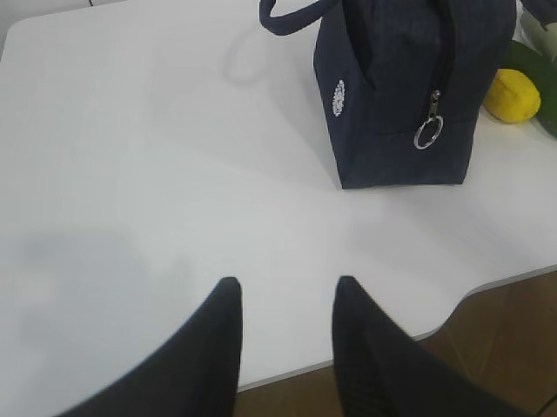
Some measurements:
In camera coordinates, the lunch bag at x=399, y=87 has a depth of 31.8 centimetres.
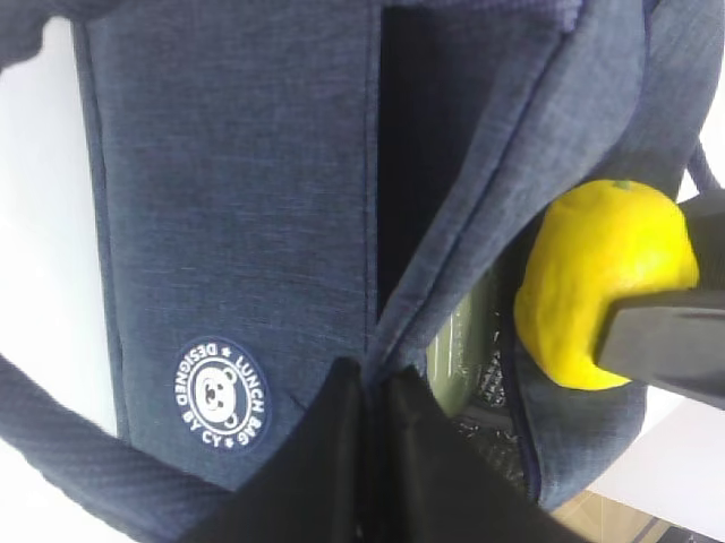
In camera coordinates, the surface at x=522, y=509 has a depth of 6.8 centimetres.
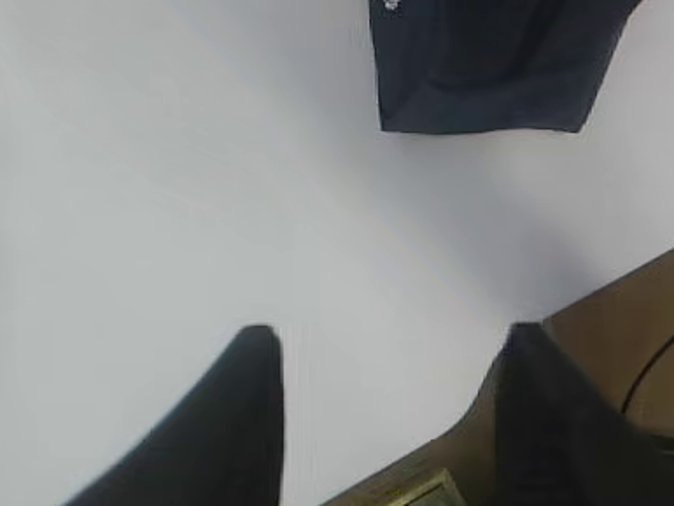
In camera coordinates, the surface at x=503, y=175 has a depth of 51.8 centimetres.
